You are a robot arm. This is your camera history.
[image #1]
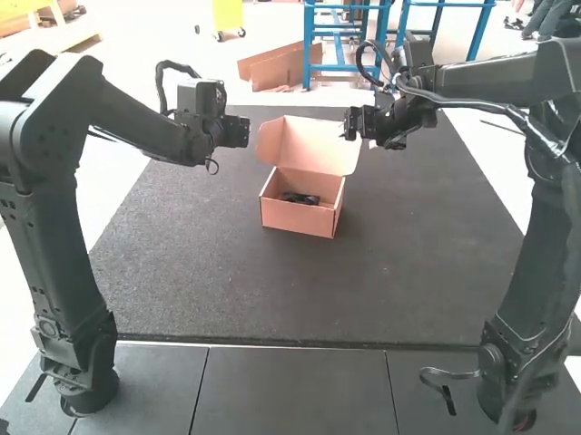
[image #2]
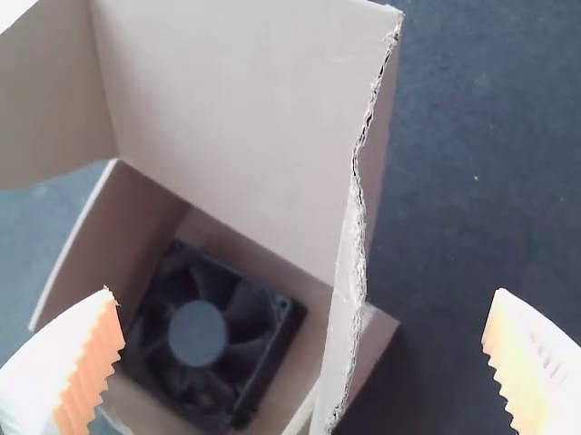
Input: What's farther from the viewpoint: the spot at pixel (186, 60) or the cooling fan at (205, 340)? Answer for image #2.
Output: The cooling fan at (205, 340).
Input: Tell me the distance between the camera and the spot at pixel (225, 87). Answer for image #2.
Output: 175 millimeters.
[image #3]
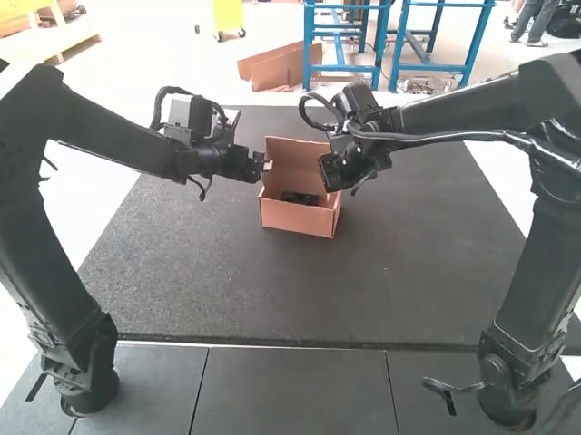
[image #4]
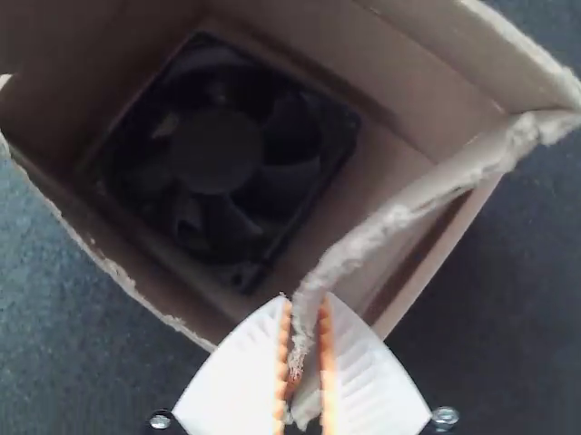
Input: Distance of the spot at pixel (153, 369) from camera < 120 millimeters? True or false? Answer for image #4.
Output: False.
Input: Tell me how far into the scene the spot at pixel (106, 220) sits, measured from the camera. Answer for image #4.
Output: 225 millimeters.
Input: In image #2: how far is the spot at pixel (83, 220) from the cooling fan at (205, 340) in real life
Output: 103 millimeters.
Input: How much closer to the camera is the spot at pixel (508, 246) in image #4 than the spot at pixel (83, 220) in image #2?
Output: 37 millimeters.
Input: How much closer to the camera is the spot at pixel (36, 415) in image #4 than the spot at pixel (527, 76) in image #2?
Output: 86 millimeters.
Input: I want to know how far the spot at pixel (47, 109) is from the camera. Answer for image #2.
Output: 199 millimeters.
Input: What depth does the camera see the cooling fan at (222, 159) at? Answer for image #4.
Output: 217 millimeters.
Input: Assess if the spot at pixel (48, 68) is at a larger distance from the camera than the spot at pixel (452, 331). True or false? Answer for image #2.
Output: False.
